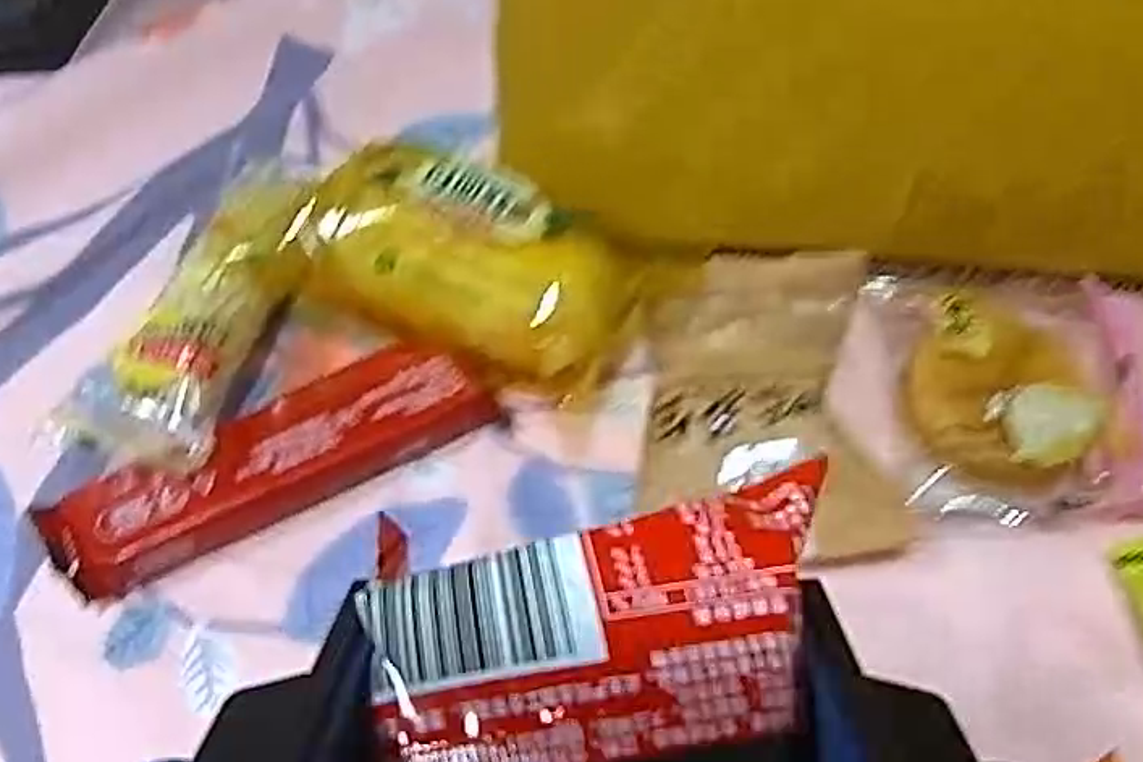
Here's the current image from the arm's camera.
### Which side of the long red snack bar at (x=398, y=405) do I nudge, left or right, so it ends up closer to the middle of the image?
A. left B. right
A. left

### Which side edge, right or left, could the yellow box at (x=909, y=4) reach with the shorter sideways trip?
A. right B. left
A. right

### To keep the long red snack bar in the shot while discarding one half, left or right, which half goes?
A. right B. left
A. right

